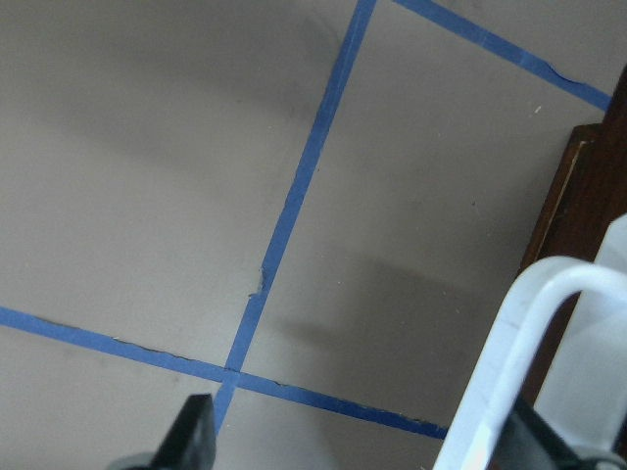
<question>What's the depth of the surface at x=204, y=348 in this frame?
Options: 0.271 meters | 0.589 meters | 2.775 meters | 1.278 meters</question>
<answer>0.271 meters</answer>
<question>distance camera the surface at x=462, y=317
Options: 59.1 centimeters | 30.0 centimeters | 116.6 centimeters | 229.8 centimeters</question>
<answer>30.0 centimeters</answer>
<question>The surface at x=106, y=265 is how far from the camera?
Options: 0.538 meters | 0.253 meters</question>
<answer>0.253 meters</answer>
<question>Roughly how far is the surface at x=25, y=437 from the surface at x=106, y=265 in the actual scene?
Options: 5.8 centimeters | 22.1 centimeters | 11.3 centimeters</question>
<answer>11.3 centimeters</answer>
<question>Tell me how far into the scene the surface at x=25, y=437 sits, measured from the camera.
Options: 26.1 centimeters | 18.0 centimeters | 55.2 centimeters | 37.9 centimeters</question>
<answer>26.1 centimeters</answer>
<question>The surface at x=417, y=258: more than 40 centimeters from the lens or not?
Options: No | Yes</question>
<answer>No</answer>
